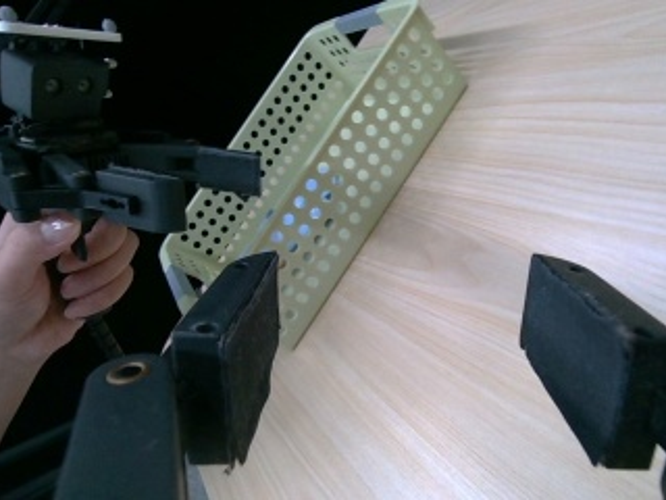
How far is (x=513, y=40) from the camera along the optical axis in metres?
0.353

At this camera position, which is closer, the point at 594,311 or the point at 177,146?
the point at 594,311

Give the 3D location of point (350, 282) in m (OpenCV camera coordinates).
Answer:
(0.014, 0.025, 0.357)

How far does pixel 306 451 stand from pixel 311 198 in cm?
17.3

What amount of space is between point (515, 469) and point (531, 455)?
0.033ft

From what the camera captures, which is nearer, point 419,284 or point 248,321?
point 248,321

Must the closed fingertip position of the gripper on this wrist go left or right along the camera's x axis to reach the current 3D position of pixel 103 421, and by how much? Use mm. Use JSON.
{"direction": "left", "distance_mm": 43}

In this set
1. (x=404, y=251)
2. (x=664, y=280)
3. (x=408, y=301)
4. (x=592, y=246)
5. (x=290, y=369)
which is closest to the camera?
(x=664, y=280)

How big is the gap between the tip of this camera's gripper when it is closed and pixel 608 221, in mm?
165

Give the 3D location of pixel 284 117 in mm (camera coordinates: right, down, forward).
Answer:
(-54, -149, 512)

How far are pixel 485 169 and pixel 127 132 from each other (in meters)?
0.233

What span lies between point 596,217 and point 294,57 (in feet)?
1.226

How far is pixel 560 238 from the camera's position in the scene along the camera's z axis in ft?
0.773

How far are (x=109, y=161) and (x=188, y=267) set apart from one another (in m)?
0.216

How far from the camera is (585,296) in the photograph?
76 millimetres

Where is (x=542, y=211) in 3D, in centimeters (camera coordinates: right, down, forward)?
(12.0, -2.2, 25.2)

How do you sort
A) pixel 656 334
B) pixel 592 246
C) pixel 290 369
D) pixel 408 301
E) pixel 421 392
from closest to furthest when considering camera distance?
pixel 656 334
pixel 592 246
pixel 421 392
pixel 408 301
pixel 290 369

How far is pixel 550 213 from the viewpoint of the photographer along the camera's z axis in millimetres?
247

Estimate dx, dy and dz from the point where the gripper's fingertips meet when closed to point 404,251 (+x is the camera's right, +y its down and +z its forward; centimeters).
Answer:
(3.7, -0.6, 21.4)

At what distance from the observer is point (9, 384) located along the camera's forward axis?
29.5 cm

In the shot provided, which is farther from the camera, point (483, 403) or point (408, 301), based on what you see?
point (408, 301)

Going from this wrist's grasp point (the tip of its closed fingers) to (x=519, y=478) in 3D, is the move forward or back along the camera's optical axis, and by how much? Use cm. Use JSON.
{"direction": "forward", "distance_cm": 8.2}

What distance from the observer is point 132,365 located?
6.8 centimetres

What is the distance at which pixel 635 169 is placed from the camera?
0.726ft

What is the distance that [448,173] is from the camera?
0.332 metres

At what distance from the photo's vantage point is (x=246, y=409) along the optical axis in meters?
0.078

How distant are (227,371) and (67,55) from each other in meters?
0.246
